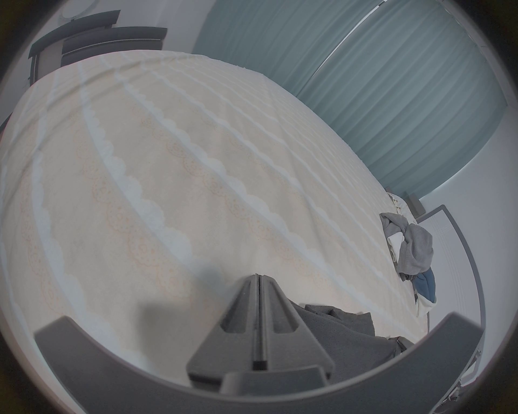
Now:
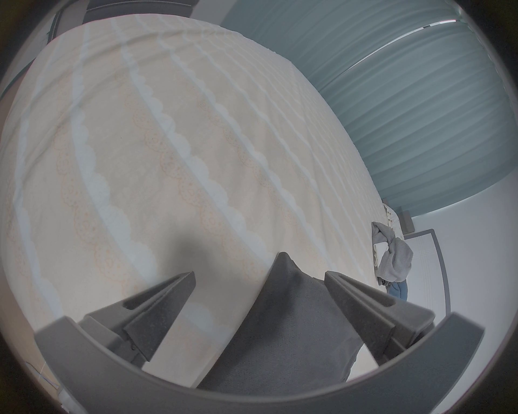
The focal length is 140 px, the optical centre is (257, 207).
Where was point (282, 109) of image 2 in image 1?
[247, 113]
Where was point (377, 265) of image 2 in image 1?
[396, 260]
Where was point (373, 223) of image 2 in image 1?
[381, 215]
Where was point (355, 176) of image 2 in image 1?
[349, 169]
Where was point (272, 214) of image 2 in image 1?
[233, 230]
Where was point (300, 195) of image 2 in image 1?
[276, 199]
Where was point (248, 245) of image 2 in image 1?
[196, 276]
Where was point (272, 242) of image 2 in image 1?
[233, 267]
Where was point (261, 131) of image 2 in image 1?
[217, 137]
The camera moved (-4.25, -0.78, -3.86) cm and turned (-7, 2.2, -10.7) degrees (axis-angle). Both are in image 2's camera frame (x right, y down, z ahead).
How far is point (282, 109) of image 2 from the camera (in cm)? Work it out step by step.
Match in image 1: (247, 113)
Lens distortion: too large to triangulate
Depth by eye ~ 25.8 cm
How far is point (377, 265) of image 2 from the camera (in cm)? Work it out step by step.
Match in image 1: (396, 260)
Lens distortion: too large to triangulate
Depth by eye ~ 34.9 cm
